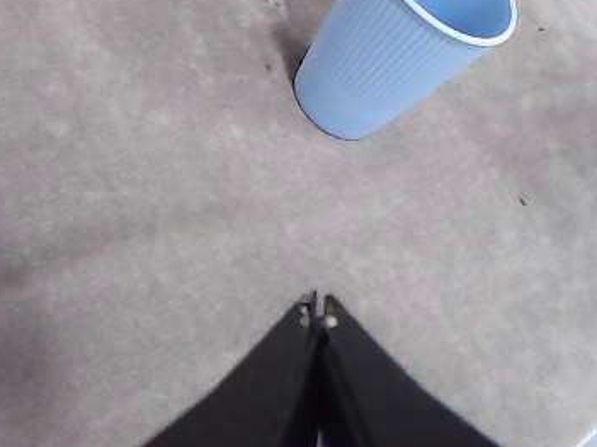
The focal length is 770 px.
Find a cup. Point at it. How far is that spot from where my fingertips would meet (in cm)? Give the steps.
Where the fingertips would meet: pixel (317, 321), depth: about 13.3 cm
Cup: pixel (403, 53), depth: about 35.7 cm
Forward = object depth - fingertip depth = 35.7 - 13.3 = 22.4 cm
Right of the fingertips: about 4.0 cm
Down from the fingertips: about -7.9 cm
Straight-line distance = sqrt(forward^2 + right^2 + down^2) = sqrt(22.4^2 + 4.0^2 + (-7.9)^2) = 24.1 cm
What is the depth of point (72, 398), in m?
0.29
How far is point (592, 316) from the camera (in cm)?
45.8
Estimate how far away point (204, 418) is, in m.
0.09
